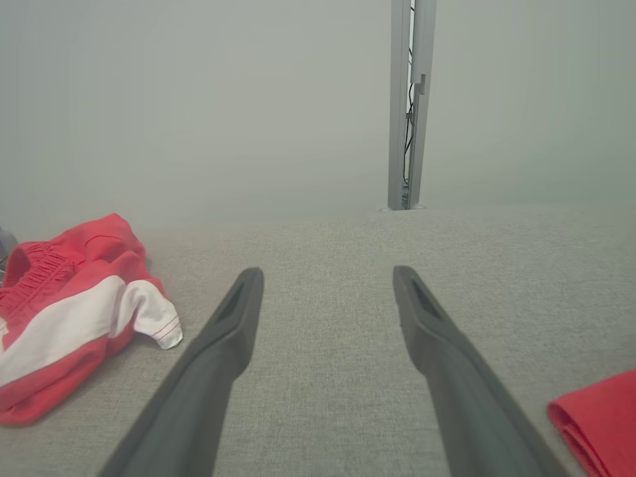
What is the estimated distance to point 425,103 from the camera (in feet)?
1.991

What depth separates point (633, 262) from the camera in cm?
26.5

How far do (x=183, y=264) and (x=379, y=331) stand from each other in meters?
0.220

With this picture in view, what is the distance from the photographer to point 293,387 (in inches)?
7.79

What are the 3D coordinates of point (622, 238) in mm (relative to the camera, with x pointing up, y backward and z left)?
(1, -304, -306)

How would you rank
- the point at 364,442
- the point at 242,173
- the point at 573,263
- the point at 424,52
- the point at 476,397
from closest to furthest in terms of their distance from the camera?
the point at 476,397, the point at 364,442, the point at 573,263, the point at 424,52, the point at 242,173

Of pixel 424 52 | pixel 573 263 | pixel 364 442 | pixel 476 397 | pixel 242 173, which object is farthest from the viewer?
pixel 242 173

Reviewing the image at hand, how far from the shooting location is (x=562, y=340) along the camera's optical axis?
0.203 metres

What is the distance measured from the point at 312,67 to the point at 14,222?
31.48 inches

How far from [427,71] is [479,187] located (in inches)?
10.25

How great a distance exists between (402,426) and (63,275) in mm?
261

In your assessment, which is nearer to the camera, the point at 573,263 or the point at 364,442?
the point at 364,442

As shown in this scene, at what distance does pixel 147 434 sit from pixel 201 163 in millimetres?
694

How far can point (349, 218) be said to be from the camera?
411 mm

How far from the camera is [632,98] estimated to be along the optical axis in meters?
0.560

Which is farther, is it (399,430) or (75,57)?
(75,57)

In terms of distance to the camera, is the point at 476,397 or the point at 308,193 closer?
the point at 476,397

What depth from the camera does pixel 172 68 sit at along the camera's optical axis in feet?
1.972

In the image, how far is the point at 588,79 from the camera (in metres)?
0.554

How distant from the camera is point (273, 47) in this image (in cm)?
57.4

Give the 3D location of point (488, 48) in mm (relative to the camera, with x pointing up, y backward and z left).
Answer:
(327, -551, -293)

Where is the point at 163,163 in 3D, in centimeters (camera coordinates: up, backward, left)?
(15.4, -69.4, 32.1)

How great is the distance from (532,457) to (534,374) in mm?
174
